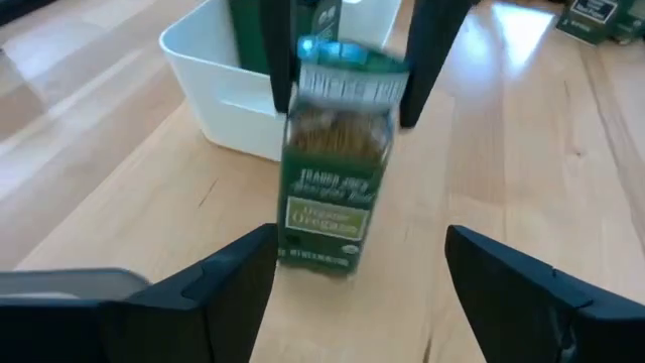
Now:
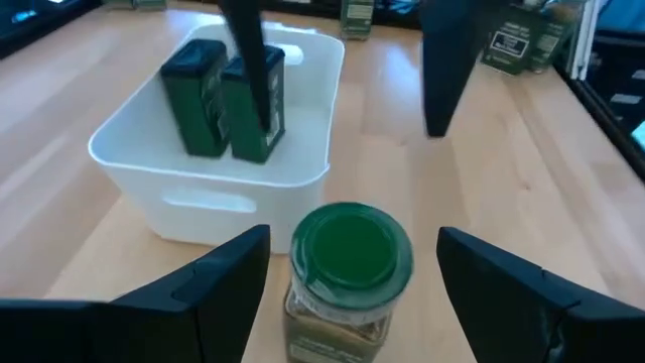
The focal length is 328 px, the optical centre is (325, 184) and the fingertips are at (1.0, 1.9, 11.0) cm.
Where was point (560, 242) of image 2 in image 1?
[603, 212]
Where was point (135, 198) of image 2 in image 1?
[193, 94]
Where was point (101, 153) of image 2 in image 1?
[169, 44]
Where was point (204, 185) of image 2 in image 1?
[252, 83]
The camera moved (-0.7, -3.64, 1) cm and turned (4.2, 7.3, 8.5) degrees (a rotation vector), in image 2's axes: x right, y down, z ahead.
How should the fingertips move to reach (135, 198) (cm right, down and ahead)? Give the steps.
Same point in image 1: (193, 94)
Lens distortion: small
Without the rotation = (193, 94) rotated by (-4.2, -7.3, -8.5) degrees = (133, 139)
Disparity in y = 139 − 198 = -59 px
Pixels from centre = 139 − 184 = -45 px
Depth = (focal length × move down − pixels from centre × move ahead) ÷ disparity = (328 × (-3.64) − (-45) × 1) ÷ (-59) = (-1193.92 − (-45)) ÷ (-59) = -1148.92 ÷ (-59) = 19.5 cm
Right of the camera = (x − centre x) × depth ÷ focal length = (135 − 325) × 19.5 ÷ 328 = -11.3 cm
Down from the camera = (y − centre y) × depth ÷ focal length = (198 − 184) × 19.5 ÷ 328 = 0.8 cm
Offset = (right, down, depth) − fingertips = (-11.3, 0.8, 19.5) − (1.0, 1.9, 11.0) = (-12.3, -1.1, 8.5) cm
Between the fingers? no
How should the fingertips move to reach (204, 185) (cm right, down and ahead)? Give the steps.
Same point in image 1: (252, 83)
Lens distortion: small
Without the rotation = (252, 83) rotated by (-4.2, -7.3, -8.5) degrees = (196, 120)
Disparity in y = 120 − 185 = -65 px
Pixels from centre = 120 − 184 = -64 px
Depth = (focal length × move down − pixels from centre × move ahead) ÷ disparity = (328 × (-3.64) − (-64) × 1) ÷ (-65) = (-1193.92 − (-64)) ÷ (-65) = -1129.92 ÷ (-65) = 17.4 cm
Right of the camera = (x − centre x) × depth ÷ focal length = (204 − 325) × 17.4 ÷ 328 = -6.4 cm
Down from the camera = (y − centre y) × depth ÷ focal length = (185 − 184) × 17.4 ÷ 328 = 0.1 cm
Offset = (right, down, depth) − fingertips = (-6.4, 0.1, 17.4) − (1.0, 1.9, 11.0) = (-7.4, -1.8, 6.4) cm
Between the fingers? no
